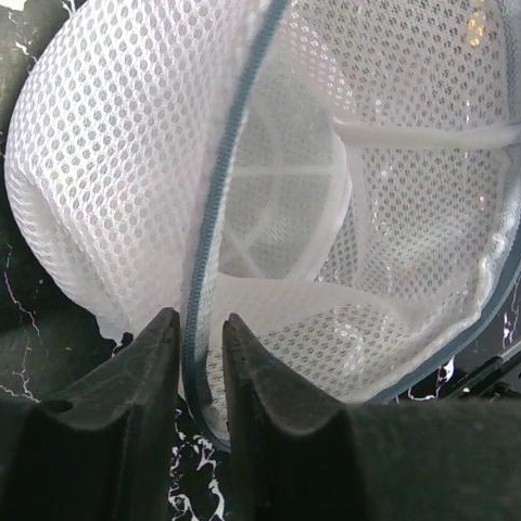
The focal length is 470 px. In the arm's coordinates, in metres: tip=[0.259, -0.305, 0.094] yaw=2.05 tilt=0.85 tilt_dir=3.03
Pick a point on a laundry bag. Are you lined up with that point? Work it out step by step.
Laundry bag: at (280, 154)
Spot straight below the gripper: (111, 276)
Offset right in the image ≈ 0.080 m
Offset up in the image ≈ 0.054 m
Image right, in the arm's axes = (cos(yaw), sin(yaw)) = (cos(2.05), sin(2.05)) = (-0.461, 0.887)
Image up, in the arm's axes = (-sin(yaw), cos(yaw)) = (-0.887, -0.461)
Move = offset right × image right + offset up × image up = 0.080 × (-0.461, 0.887) + 0.054 × (-0.887, -0.461) = (-0.085, 0.046) m
Target = tip + move = (0.259, -0.305) + (-0.085, 0.046) = (0.174, -0.259) m
Length of the move = √((-0.085)² + 0.046²) = 0.097 m
Lined up (within 0.02 m)? 0.097 ≥ 0.02, so no
